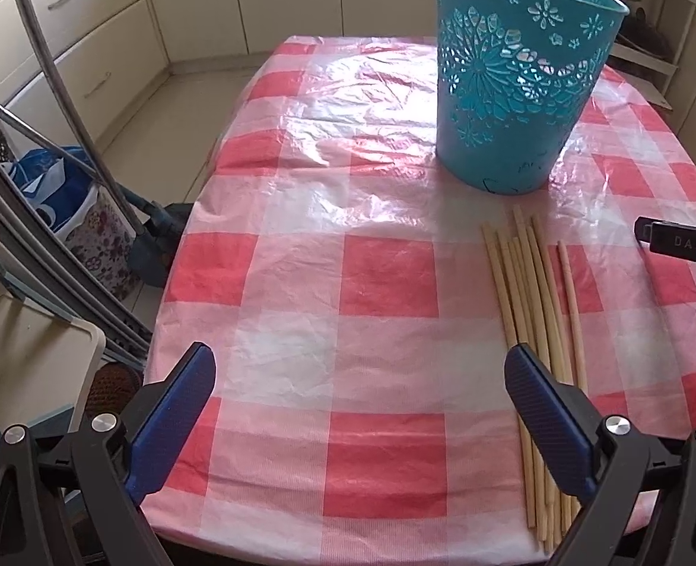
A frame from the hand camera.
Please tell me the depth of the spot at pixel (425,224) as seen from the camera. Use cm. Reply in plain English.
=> Close to 23.9 centimeters.
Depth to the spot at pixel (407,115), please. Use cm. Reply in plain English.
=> It's roughly 30.5 centimeters from the lens.
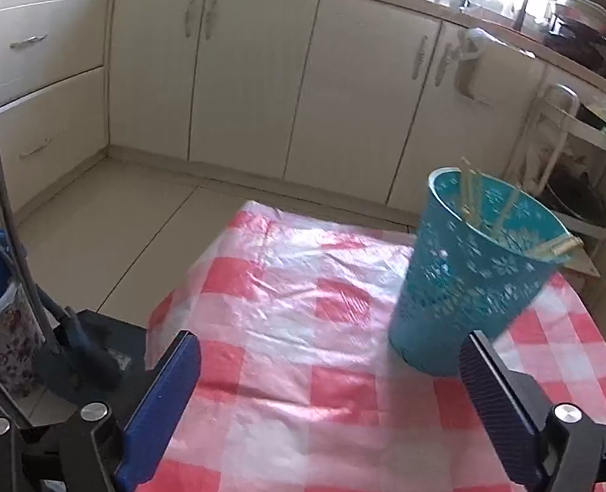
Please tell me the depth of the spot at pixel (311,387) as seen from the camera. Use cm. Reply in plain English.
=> Close to 28.9 centimeters.
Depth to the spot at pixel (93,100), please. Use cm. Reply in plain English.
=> It's roughly 113.8 centimeters from the lens.
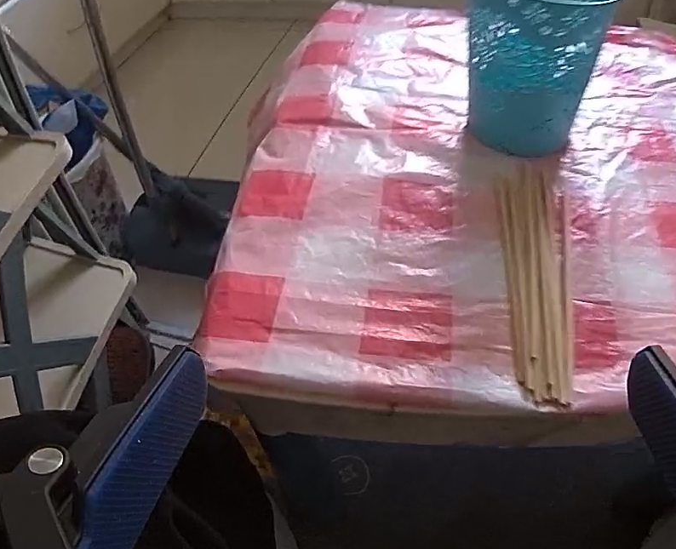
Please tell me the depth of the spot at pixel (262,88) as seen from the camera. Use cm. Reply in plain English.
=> Close to 126.6 centimeters.
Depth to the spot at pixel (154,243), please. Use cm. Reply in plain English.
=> It's roughly 89.1 centimeters from the lens.
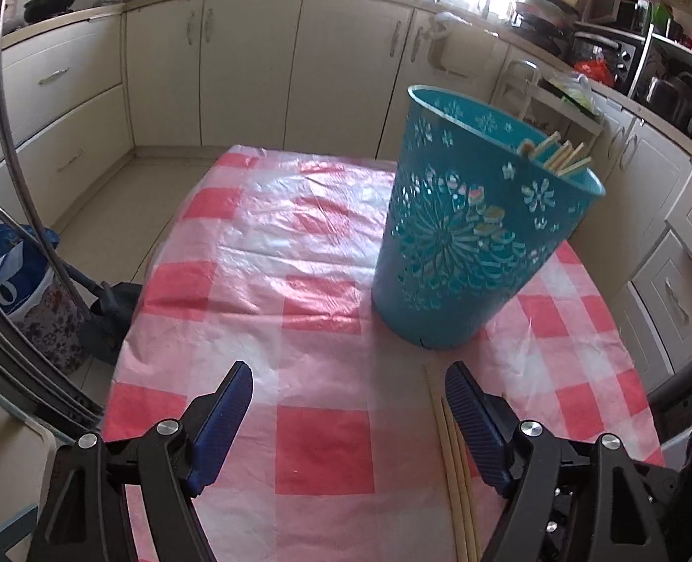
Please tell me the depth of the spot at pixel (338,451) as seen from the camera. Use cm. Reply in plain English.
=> Close to 16.0 centimeters.
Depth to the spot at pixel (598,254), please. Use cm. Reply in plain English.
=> It's roughly 79.0 centimeters from the lens.
